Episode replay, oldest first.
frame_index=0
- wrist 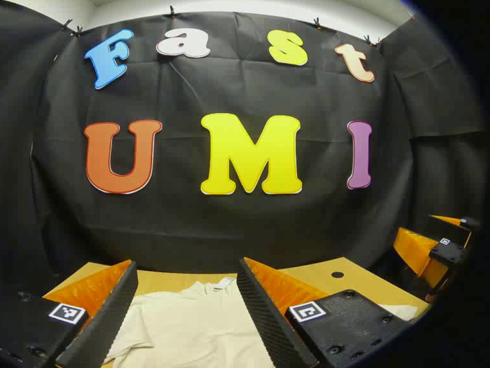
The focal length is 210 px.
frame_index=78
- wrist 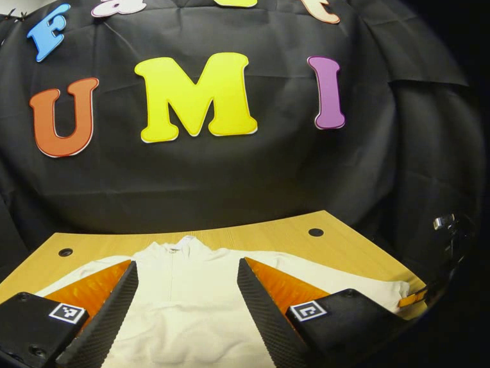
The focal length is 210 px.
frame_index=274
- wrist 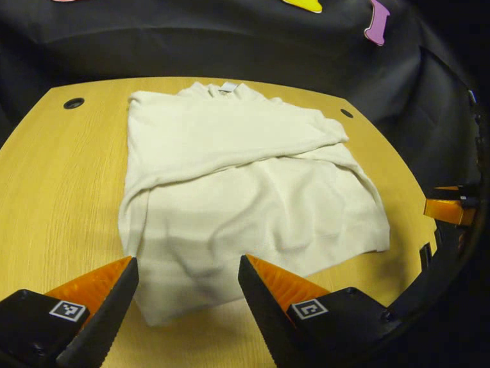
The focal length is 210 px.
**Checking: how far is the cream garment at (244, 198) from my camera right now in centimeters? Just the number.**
26.7

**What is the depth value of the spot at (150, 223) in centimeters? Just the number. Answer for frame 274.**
20.2

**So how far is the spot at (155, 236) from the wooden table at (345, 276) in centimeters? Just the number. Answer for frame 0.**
72.9

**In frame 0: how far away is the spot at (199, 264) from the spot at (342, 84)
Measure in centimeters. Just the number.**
98.5

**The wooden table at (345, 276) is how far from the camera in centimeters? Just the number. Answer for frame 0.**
64.3

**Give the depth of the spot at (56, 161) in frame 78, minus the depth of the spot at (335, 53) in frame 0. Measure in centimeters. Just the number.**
-25.9

